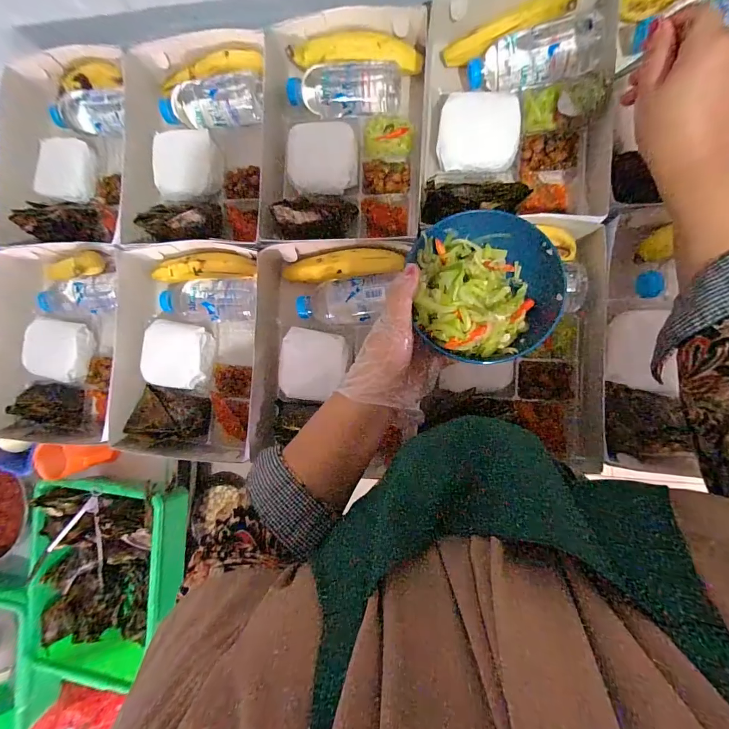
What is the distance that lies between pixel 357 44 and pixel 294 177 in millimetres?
182

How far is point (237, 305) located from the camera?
1.748 feet

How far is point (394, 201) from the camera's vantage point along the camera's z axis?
1.621ft

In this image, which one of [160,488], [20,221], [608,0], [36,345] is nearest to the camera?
[608,0]

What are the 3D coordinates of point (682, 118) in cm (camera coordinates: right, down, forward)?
(25.4, -19.7, 29.5)

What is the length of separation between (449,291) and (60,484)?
88.2cm

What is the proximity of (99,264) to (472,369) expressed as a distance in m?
0.53

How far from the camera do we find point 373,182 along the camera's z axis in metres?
0.49

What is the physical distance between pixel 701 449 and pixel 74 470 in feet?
3.35

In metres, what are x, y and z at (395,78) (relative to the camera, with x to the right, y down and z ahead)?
(0.041, -0.379, 0.487)

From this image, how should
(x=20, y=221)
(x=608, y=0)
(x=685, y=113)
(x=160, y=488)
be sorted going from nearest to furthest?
(x=685, y=113) < (x=608, y=0) < (x=20, y=221) < (x=160, y=488)

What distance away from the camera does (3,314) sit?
1.783 feet

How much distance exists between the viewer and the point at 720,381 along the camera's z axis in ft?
0.92

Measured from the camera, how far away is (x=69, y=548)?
750 millimetres

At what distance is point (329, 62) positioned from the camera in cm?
47.3

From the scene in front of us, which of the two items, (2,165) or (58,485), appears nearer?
(2,165)

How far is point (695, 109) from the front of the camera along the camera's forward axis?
0.941 ft

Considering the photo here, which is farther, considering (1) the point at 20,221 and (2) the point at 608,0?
(1) the point at 20,221

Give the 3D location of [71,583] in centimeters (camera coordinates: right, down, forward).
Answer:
(-59.9, 44.6, 76.5)

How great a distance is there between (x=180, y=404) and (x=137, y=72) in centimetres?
45.9

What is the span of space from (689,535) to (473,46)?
0.56 metres

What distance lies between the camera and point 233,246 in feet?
1.64

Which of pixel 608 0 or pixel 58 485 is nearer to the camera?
pixel 608 0
